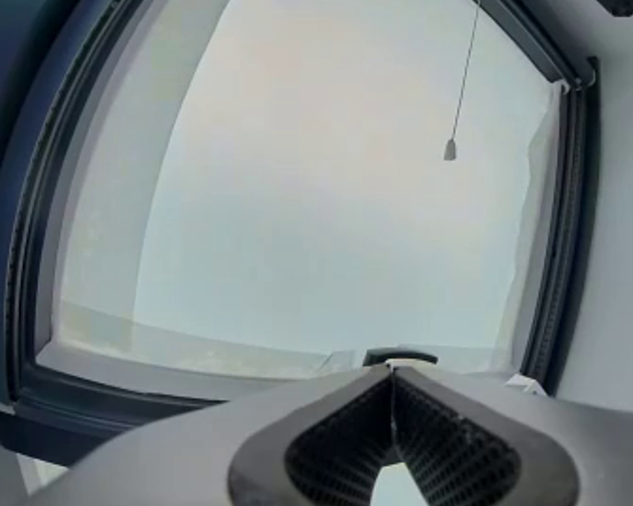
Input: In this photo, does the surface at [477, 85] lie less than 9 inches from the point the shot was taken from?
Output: No
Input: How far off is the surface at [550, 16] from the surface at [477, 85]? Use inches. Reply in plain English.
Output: Looks like 10.1 inches.
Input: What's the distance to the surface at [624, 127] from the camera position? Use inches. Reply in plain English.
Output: Looks like 14.1 inches.
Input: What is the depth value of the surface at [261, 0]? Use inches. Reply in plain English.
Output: Around 11.3 inches.
